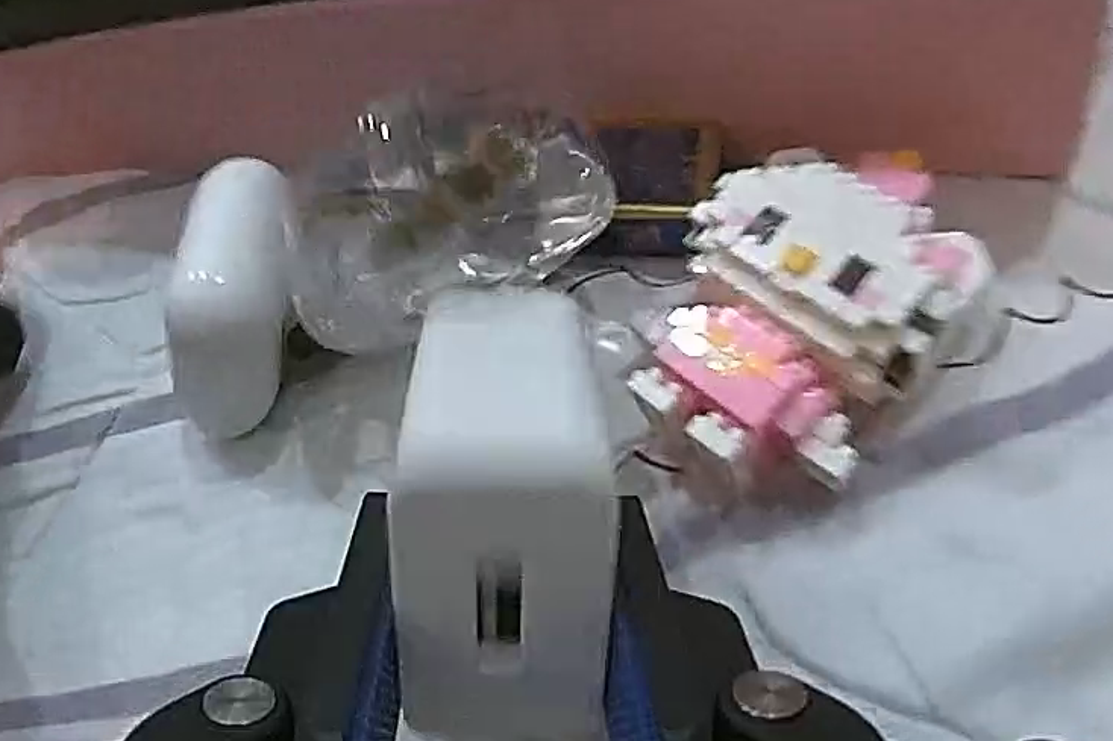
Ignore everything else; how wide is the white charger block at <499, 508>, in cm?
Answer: About 2.2 centimeters
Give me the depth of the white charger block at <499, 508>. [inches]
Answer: About 3.5 inches
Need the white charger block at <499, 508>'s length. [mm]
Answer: About 54 millimeters
